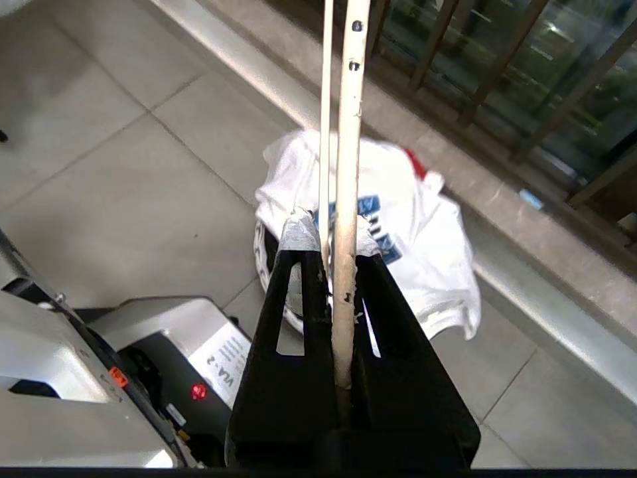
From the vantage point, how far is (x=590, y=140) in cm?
78.8

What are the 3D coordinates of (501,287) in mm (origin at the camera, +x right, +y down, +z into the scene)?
(421, 112, 1026)

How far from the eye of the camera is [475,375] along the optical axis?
40.59 inches

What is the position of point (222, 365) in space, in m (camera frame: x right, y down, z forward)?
(-0.167, 0.219, 0.742)

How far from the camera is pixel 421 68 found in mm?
872

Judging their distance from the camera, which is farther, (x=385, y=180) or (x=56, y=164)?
(x=56, y=164)

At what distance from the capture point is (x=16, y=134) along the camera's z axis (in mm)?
1184

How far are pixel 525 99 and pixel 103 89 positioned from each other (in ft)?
3.75

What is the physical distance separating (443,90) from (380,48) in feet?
0.54

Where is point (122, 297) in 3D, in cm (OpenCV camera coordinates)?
(-48.4, 14.3, 103.4)

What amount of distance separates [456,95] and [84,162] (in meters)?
0.97

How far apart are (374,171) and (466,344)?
1.773 ft

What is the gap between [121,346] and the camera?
74.5 centimetres

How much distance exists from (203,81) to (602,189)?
1065mm

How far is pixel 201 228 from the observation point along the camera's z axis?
3.669ft

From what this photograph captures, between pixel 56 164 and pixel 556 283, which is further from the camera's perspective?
pixel 56 164

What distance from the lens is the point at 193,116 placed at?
125.0 centimetres

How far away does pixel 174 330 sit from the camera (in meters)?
0.76

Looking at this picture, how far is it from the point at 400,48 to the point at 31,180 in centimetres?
101.3

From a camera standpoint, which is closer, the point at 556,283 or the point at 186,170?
the point at 556,283

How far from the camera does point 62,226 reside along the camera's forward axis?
109.1 cm

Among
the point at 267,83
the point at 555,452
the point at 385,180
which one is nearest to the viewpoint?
the point at 385,180

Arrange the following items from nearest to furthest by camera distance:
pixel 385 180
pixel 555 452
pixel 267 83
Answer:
1. pixel 385 180
2. pixel 555 452
3. pixel 267 83
